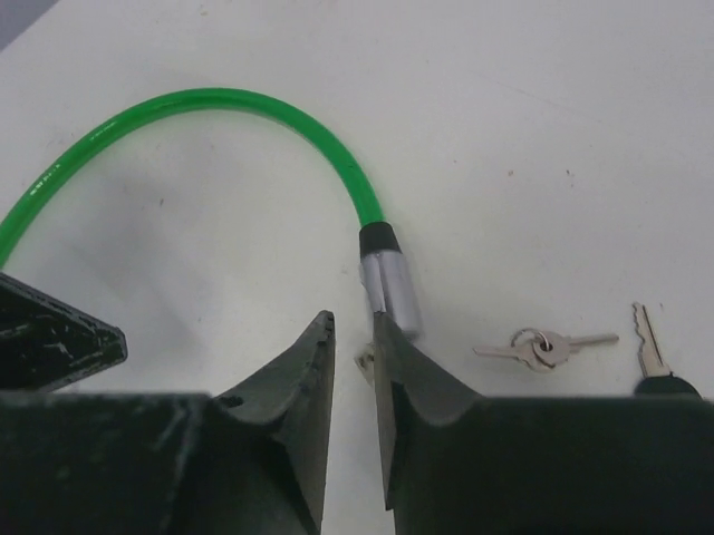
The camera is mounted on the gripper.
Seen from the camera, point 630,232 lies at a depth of 19cm.
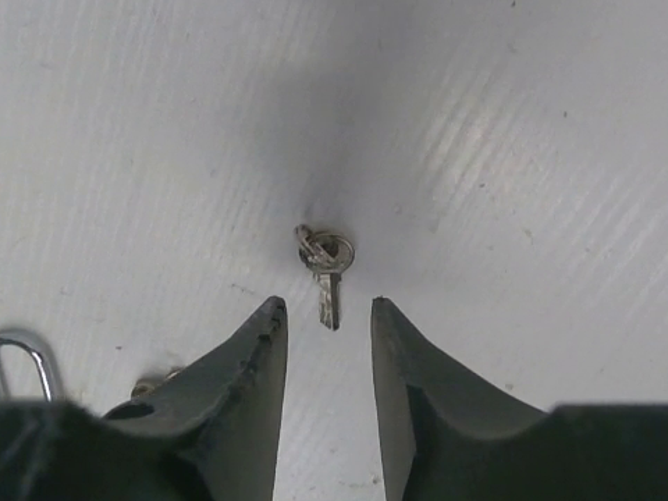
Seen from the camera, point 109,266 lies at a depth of 17cm.
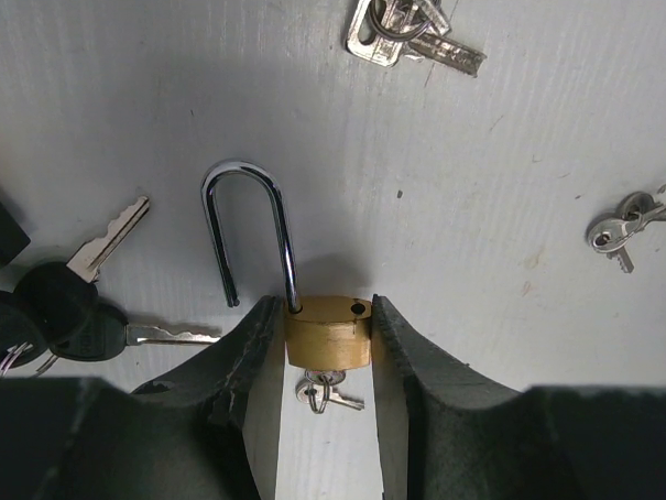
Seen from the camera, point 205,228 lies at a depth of 13cm.
